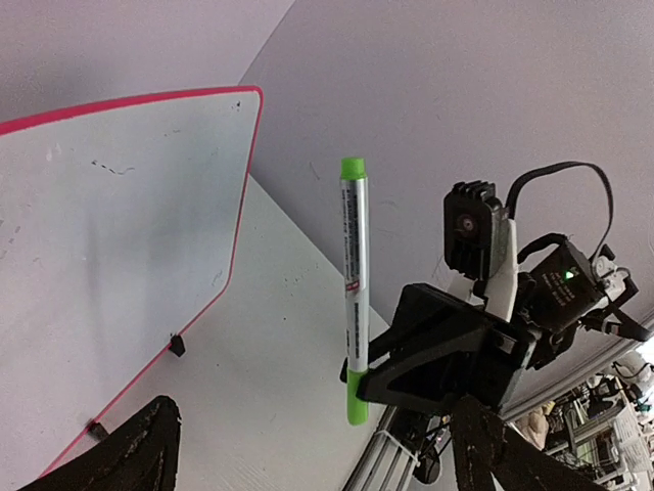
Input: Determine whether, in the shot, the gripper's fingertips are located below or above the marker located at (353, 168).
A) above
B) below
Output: B) below
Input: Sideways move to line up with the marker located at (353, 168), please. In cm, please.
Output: 1.2 cm right
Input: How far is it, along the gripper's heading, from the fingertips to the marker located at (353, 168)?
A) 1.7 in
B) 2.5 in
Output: B) 2.5 in
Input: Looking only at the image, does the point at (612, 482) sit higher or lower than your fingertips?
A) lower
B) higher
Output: A) lower
